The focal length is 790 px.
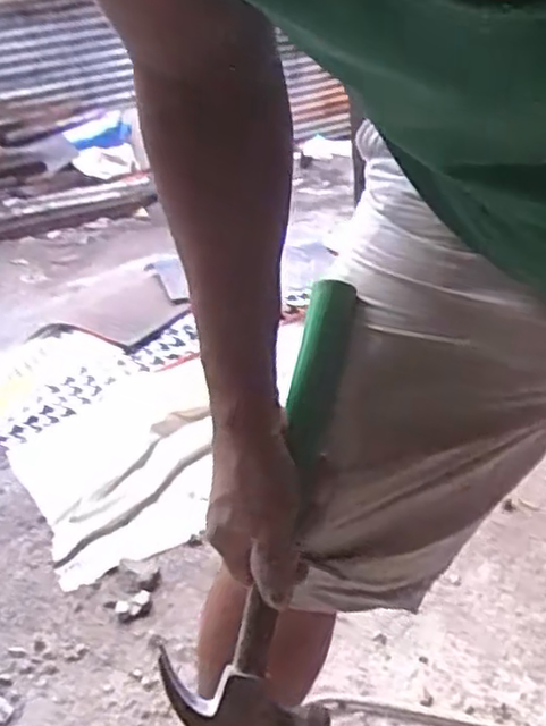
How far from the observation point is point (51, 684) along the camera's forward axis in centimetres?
109.2

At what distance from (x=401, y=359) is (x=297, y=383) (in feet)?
0.259

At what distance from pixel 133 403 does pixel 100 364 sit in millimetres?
149

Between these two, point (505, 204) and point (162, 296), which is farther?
point (162, 296)

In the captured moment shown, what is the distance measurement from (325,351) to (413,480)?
114 millimetres

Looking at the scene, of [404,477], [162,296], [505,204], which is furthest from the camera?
[162,296]

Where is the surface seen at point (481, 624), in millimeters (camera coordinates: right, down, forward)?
(290, 362, 1118)

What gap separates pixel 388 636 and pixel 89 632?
0.427m

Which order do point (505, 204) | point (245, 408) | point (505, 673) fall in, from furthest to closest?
1. point (505, 673)
2. point (245, 408)
3. point (505, 204)

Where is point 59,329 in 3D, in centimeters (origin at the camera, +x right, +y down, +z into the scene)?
(-51.9, -8.3, 192.7)

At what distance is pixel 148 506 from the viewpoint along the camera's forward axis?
1.398 m

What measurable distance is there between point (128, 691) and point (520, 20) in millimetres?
1035

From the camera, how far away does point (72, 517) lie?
4.552ft

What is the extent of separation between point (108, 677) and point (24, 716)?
0.363 ft

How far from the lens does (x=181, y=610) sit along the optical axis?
118.7 centimetres

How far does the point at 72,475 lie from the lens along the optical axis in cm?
147.1

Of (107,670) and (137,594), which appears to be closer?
(107,670)

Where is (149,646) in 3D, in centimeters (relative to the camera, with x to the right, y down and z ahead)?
(-17.1, 39.1, 112.8)

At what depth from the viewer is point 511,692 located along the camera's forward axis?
1020mm

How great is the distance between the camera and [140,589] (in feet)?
4.035

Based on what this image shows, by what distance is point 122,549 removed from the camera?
1.309 meters

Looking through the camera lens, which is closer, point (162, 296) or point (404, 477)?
point (404, 477)

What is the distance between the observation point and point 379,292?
0.566 m
